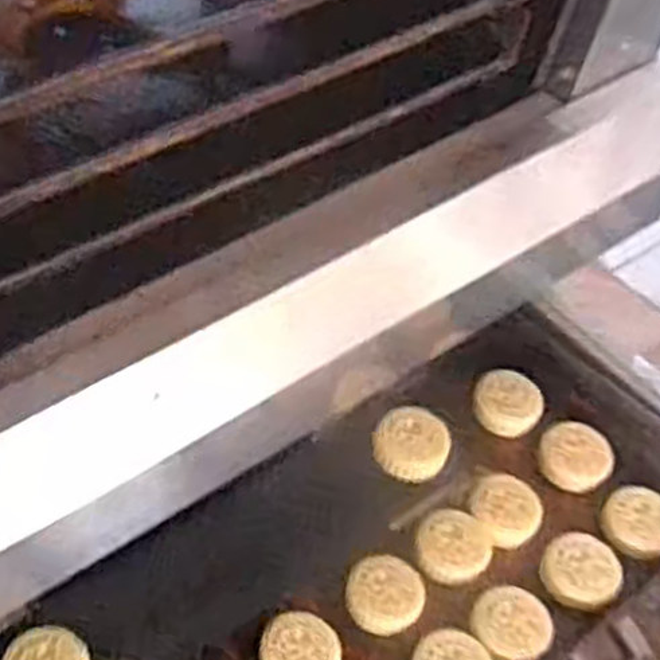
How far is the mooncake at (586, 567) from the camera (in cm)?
99.8
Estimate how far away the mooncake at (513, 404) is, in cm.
110.9
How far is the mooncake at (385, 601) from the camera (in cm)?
98.1
